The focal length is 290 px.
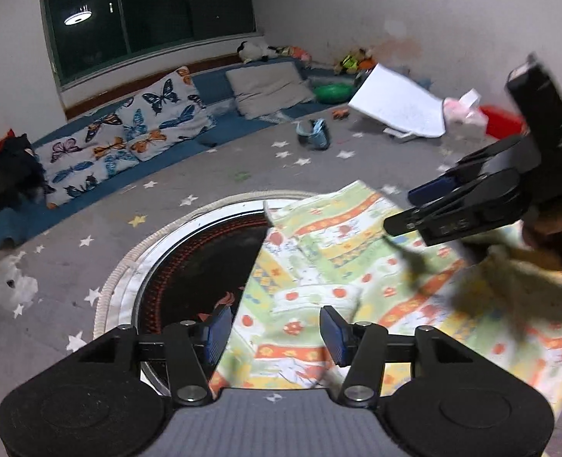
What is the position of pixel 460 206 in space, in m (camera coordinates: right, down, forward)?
(0.123, -0.016, 0.167)

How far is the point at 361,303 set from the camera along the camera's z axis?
0.684ft

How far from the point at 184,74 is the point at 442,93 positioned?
1742 millimetres

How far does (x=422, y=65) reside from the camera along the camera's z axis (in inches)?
61.93

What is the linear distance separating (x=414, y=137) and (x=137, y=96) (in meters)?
1.677

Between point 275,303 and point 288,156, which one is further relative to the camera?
point 288,156

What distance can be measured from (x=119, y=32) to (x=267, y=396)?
291.5cm

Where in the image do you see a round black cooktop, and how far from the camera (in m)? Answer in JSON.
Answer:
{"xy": [205, 264], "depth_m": 0.278}

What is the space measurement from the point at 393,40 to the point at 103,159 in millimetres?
2084

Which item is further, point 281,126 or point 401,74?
point 401,74

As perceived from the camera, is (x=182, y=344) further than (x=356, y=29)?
No

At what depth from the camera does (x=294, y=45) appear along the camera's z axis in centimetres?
237.0

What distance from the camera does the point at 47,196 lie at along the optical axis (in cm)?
120.3

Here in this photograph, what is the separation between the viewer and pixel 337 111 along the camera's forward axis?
0.613 metres

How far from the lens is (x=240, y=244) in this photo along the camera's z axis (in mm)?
296

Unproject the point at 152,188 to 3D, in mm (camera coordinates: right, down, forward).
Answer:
(-205, -65, 422)

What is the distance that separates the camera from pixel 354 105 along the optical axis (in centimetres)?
49.6

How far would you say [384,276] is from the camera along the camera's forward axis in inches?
8.83
